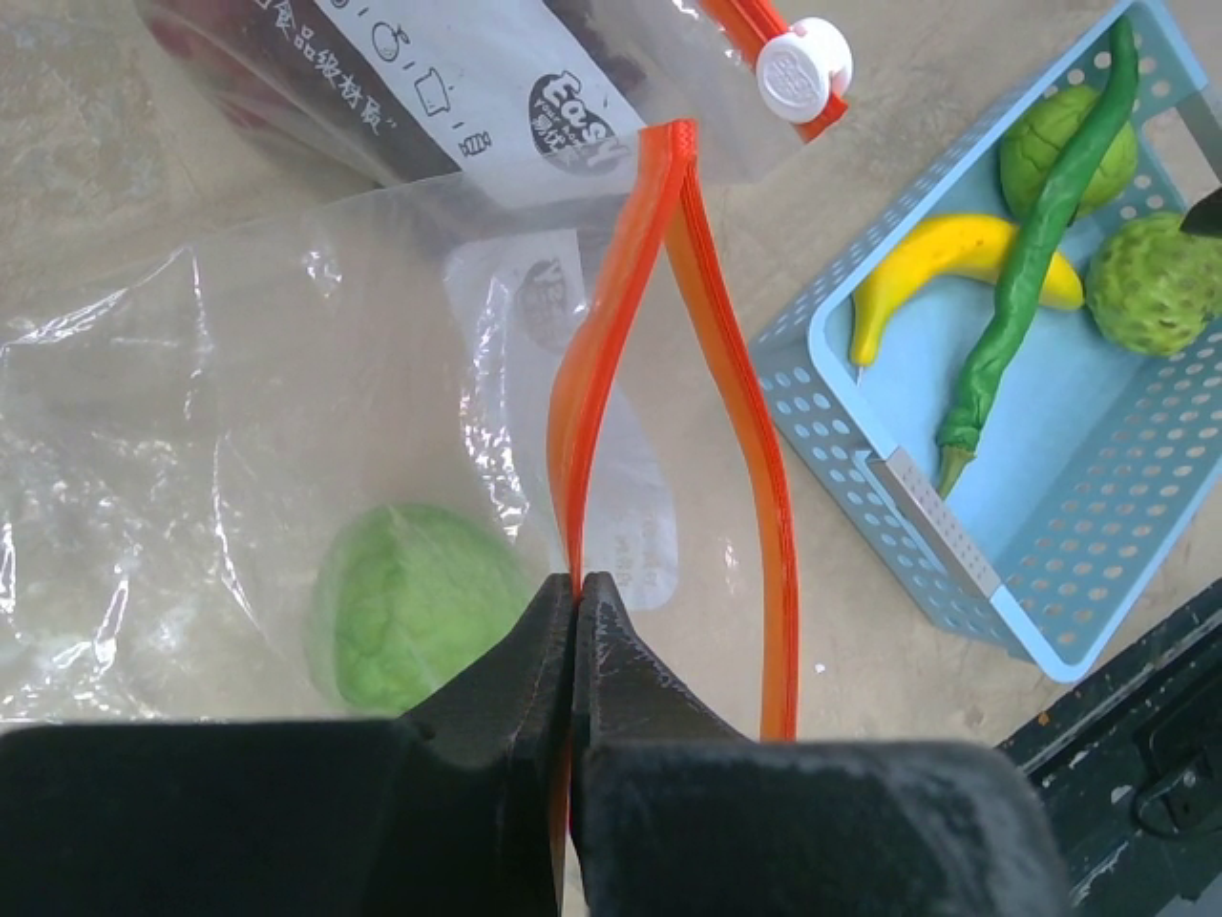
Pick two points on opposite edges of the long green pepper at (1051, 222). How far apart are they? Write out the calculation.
Actual size ~ 23.4 cm
Endpoints: (939, 470), (1133, 42)
Size in pixels = sqrt((1133 - 939)**2 + (470 - 42)**2) = 470 px
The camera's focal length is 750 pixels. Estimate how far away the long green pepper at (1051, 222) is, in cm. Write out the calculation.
Depth = focal length * actual size / size in pixels = 750 * 23.4 / 470 = 37.3 cm
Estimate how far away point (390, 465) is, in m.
0.309
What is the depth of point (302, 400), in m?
0.301
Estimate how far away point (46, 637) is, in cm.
26.8
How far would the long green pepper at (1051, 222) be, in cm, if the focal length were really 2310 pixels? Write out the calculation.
Depth = focal length * actual size / size in pixels = 2310 * 23.4 / 470 = 115.0 cm
